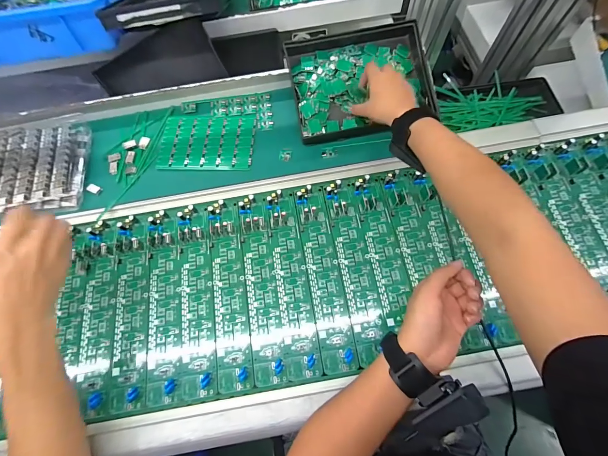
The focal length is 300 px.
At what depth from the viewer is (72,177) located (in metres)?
0.497

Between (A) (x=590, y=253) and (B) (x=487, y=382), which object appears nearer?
(B) (x=487, y=382)

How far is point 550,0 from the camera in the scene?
0.566 metres

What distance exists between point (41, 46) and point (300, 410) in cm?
72.9

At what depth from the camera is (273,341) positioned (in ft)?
1.358

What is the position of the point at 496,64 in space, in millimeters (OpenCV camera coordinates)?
(480, -406, 748)

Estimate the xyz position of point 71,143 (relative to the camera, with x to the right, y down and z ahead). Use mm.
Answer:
(-407, -148, 523)

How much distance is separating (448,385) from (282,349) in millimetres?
207

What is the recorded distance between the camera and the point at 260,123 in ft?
1.778

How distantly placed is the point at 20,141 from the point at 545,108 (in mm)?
1056

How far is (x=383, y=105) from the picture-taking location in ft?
1.433

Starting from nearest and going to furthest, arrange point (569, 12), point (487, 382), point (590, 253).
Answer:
point (487, 382)
point (590, 253)
point (569, 12)

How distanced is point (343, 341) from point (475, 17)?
2.953 ft

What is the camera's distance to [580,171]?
1.563ft

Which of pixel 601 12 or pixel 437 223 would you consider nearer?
pixel 437 223

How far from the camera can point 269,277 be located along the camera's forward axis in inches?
17.66

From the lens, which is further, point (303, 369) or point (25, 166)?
point (25, 166)

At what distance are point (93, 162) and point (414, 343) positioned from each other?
0.581m

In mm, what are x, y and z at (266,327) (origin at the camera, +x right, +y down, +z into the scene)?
(-52, 141, 422)

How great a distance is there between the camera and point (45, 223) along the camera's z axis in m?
0.366

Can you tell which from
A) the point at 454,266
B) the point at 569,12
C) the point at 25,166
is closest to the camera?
the point at 454,266

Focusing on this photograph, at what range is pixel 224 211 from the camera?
1.613 ft

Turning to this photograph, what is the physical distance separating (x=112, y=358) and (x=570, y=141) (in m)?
0.784
